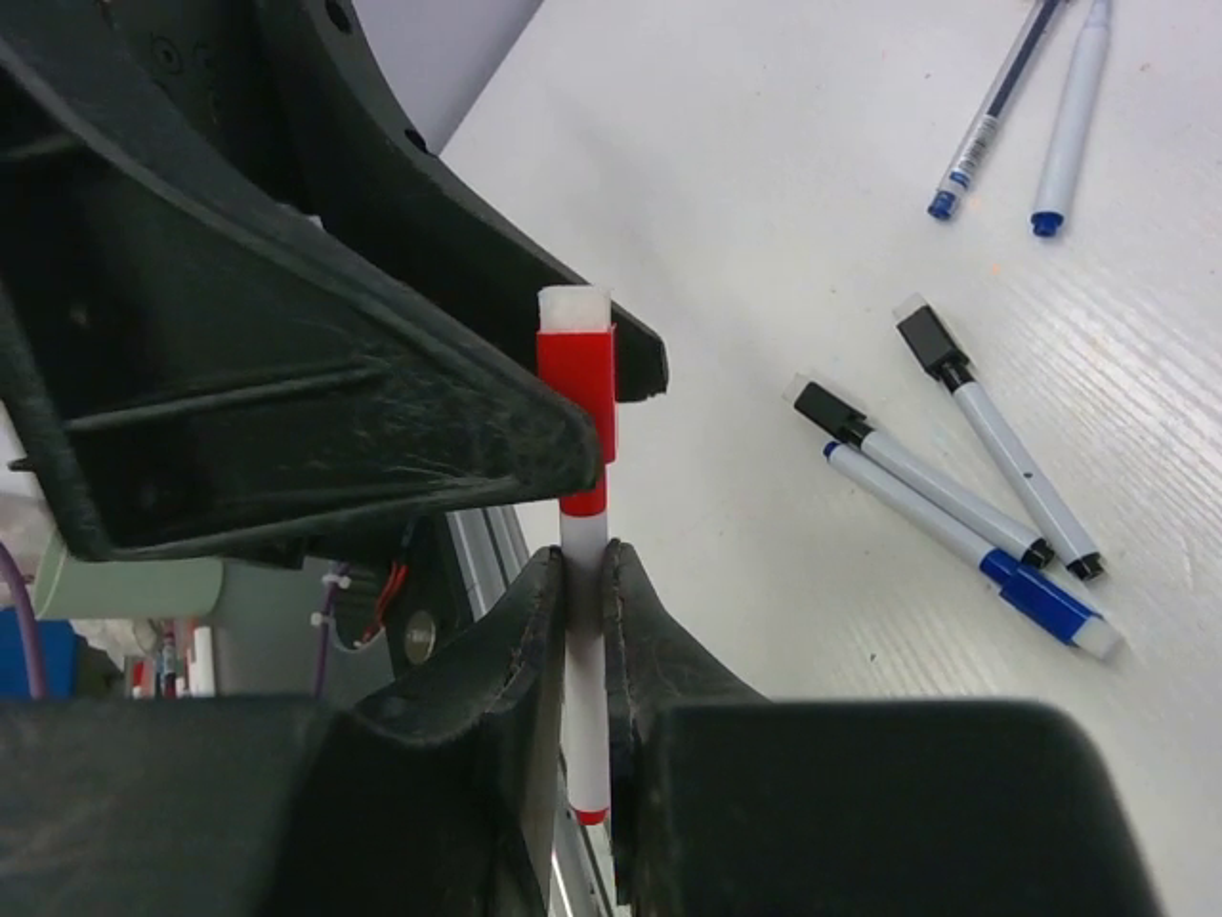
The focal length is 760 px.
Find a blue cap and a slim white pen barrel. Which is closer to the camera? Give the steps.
Blue cap: pixel (1041, 600), depth ≈ 21.2 cm
Slim white pen barrel: pixel (982, 516), depth ≈ 23.3 cm
Compare the depths: 21.2 < 23.3
Answer: blue cap
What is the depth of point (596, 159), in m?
0.441
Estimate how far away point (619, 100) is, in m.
0.439
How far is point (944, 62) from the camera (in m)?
0.290
